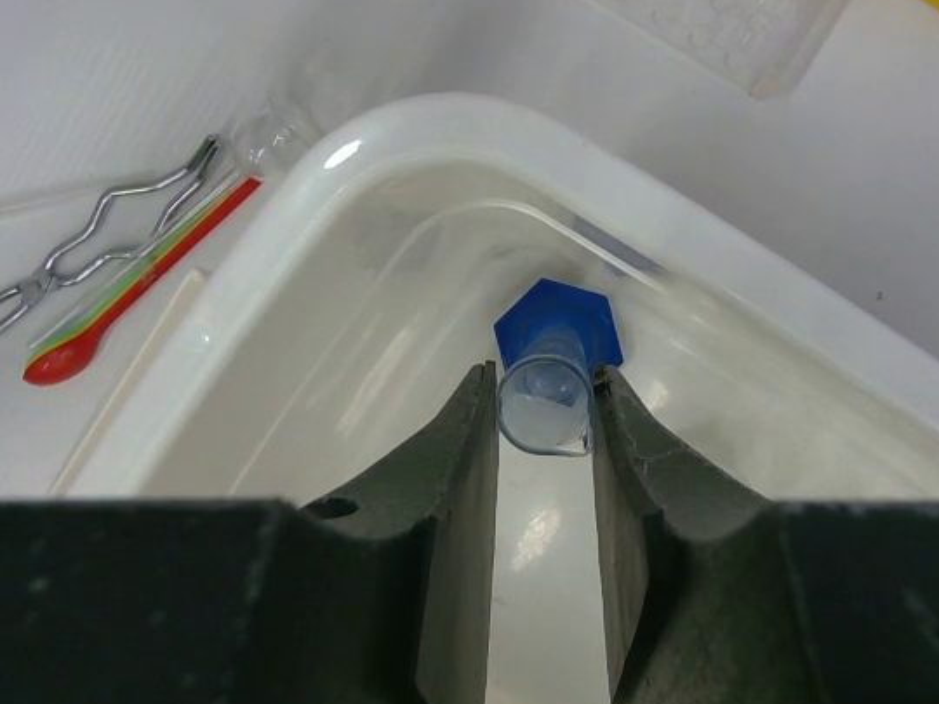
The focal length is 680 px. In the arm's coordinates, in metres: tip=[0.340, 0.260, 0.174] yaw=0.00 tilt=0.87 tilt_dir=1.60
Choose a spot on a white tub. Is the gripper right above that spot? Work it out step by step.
White tub: pixel (338, 325)
Spot straight below the gripper: (547, 377)
Error right in the image: about -0.055 m
Error up in the image: about 0.010 m
Image right, in the arm's axes = (cos(yaw), sin(yaw)) = (cos(0.00), sin(0.00)) = (1.000, 0.000)
Image up, in the arm's axes = (-sin(yaw), cos(yaw)) = (0.000, 1.000)
Move = error right * image right + error up * image up = -0.055 * (1.000, 0.000) + 0.010 * (0.000, 1.000) = (-0.055, 0.010) m
Goal = tip + move = (0.340, 0.260) + (-0.055, 0.010) = (0.285, 0.270) m
Distance to move = sqrt((-0.055)^2 + 0.010^2) = 0.056 m
Lined up (within 0.02 m)? 0.056 >= 0.02, so no
